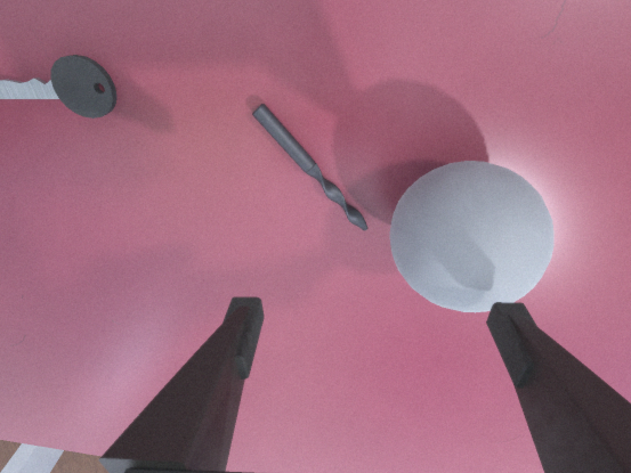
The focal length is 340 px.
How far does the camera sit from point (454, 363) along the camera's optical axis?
214mm

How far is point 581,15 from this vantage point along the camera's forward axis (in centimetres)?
10.9

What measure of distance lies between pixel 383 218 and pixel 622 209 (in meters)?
0.11

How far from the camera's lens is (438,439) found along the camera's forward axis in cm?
26.6

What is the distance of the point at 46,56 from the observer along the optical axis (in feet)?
0.42

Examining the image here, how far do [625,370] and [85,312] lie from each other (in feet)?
1.10

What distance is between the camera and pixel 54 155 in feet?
0.49

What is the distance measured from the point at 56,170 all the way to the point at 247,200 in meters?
0.09

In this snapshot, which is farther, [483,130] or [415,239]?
[483,130]

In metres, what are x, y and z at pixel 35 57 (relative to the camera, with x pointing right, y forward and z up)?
(-0.104, 0.129, 0.067)

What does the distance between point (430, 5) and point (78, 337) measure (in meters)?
0.26

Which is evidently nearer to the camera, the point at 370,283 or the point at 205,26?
the point at 205,26

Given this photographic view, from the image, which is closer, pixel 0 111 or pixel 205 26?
pixel 205 26

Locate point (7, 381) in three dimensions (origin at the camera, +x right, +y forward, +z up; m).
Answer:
(-0.219, 0.251, -0.103)

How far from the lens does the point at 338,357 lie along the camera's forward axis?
0.22 meters

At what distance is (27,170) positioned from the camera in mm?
155

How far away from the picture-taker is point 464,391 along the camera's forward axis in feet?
0.75

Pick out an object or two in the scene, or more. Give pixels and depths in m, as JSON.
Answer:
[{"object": "key", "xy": [63, 86], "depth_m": 0.131}, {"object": "ball", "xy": [471, 236], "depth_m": 0.101}]
